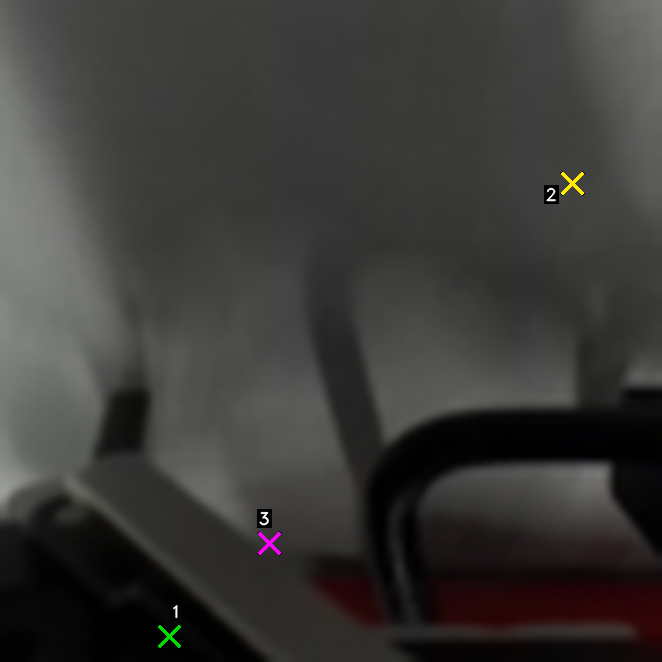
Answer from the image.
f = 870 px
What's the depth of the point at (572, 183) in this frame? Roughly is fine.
15 centimetres.
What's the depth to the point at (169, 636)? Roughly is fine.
9 centimetres.
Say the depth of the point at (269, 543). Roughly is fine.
19 centimetres.
